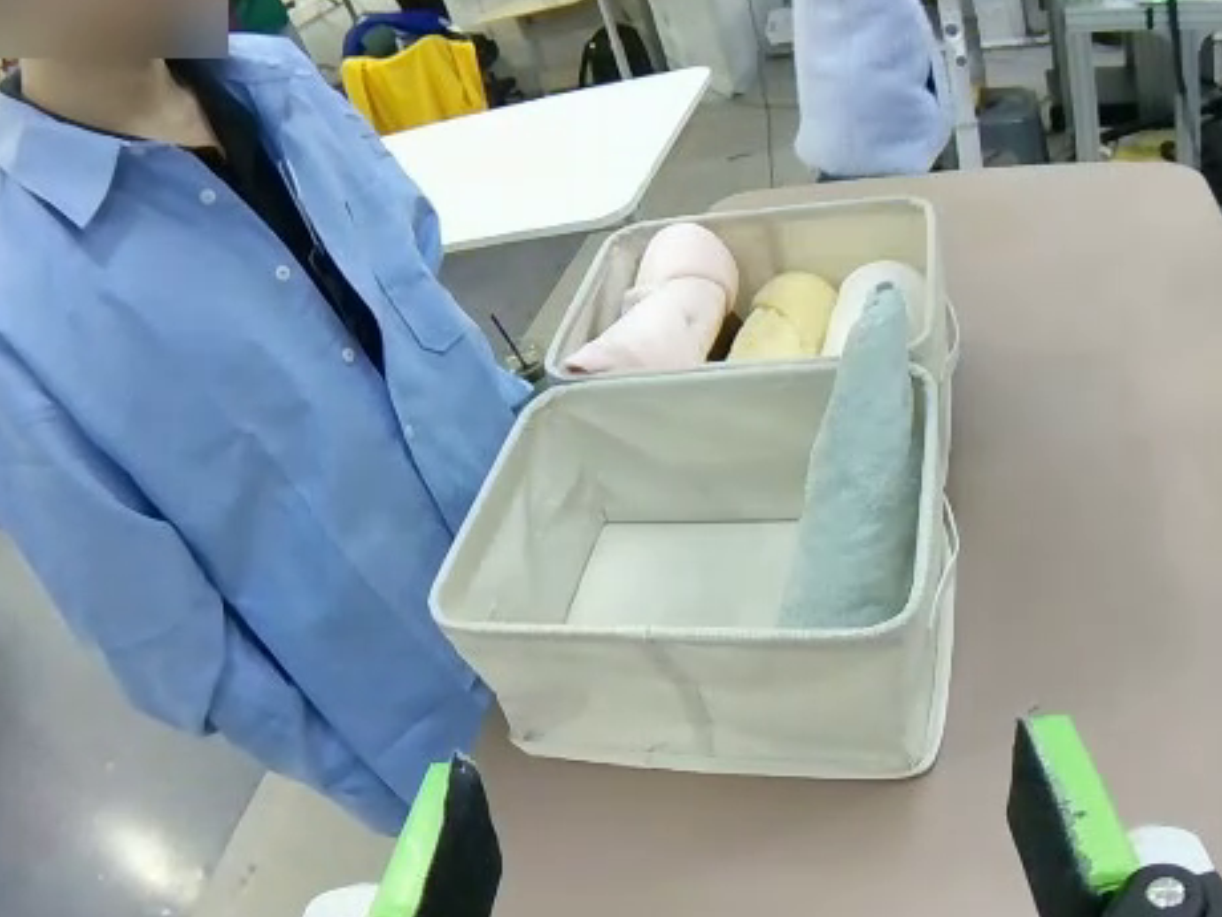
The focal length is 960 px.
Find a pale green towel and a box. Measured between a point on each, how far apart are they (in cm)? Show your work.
Pale green towel: pixel (854, 556), depth ≈ 53.6 cm
Box: pixel (612, 580), depth ≈ 71.0 cm
Difference in the image plane ≈ 14.6 cm
Depth difference = 71.0 - 53.6 = 17.4 cm
Total distance = sqrt(difference in the image plane^2 + depth difference^2) = sqrt(14.6^2 + 17.4^2) = 22.7 cm
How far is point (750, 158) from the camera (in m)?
3.536
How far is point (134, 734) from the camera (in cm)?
205.1
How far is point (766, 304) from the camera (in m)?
0.793
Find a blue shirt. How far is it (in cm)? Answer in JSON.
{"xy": [235, 501], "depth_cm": 64.4}
